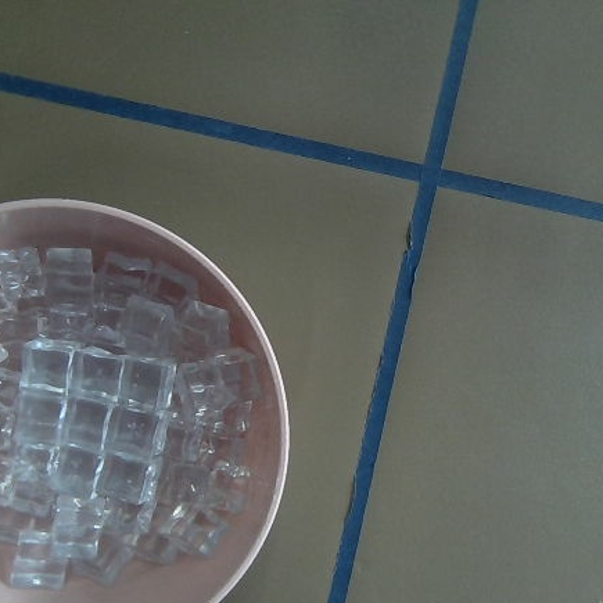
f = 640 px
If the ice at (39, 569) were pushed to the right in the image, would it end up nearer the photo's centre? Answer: Yes.
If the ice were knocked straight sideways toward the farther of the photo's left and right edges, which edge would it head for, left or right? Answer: Right.
